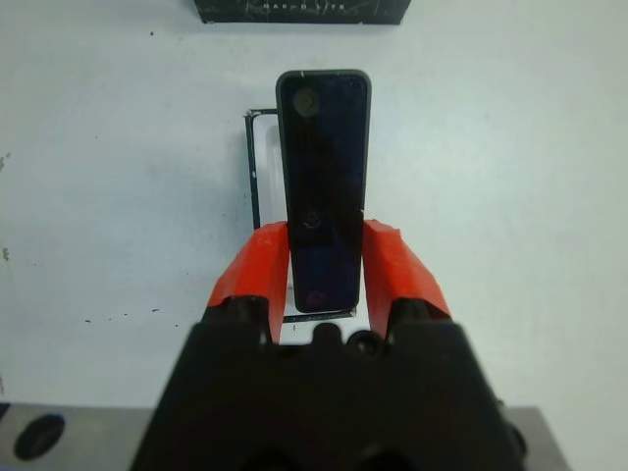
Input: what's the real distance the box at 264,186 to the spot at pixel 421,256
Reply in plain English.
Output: The spot at pixel 421,256 lies at a distance from the box at 264,186 of about 4 in.
